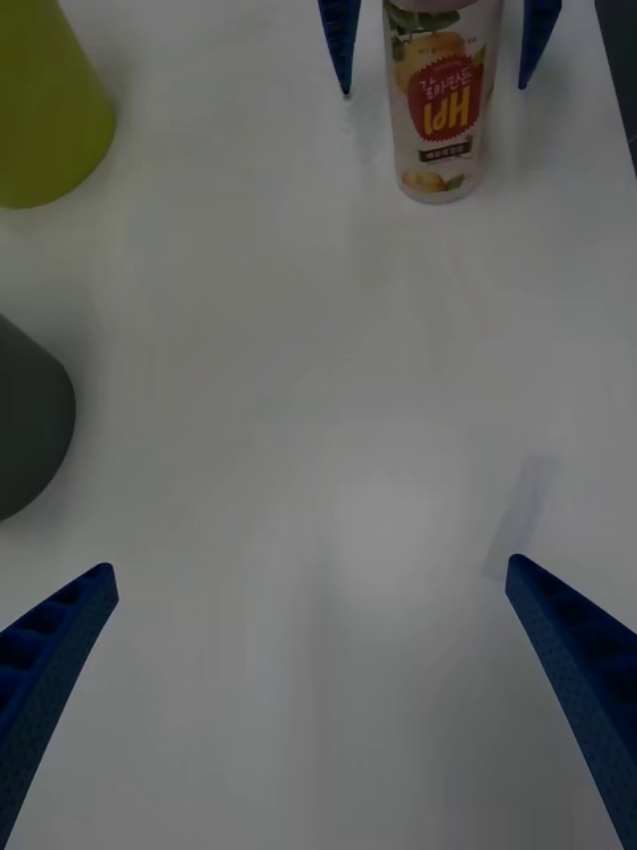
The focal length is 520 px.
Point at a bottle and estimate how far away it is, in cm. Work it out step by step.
Pixel: (441, 72)
Edges: (389, 101), (489, 101)
Span in pixels = 489 - 389 = 100 px
Actual span: about 6.1 cm
Depth = focal length * actual span / span in pixels = 520 * 6.1 / 100 = 31.7 cm
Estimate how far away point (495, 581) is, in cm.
31.3
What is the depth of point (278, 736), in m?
0.308
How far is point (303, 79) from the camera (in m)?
0.472
